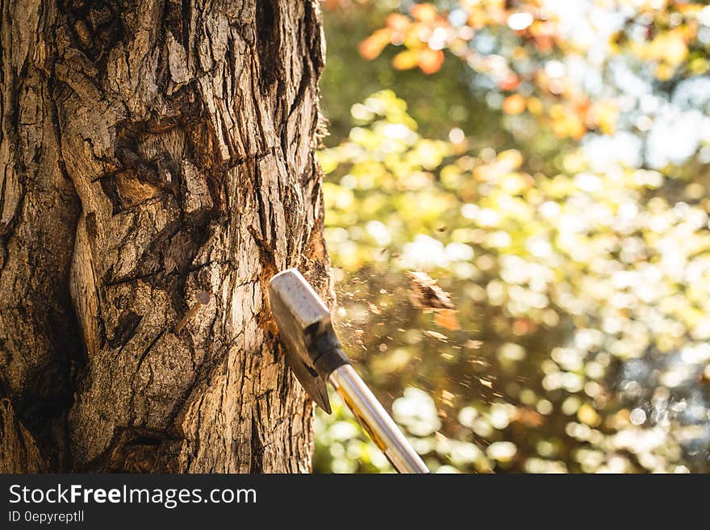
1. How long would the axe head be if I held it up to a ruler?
17.1 cm
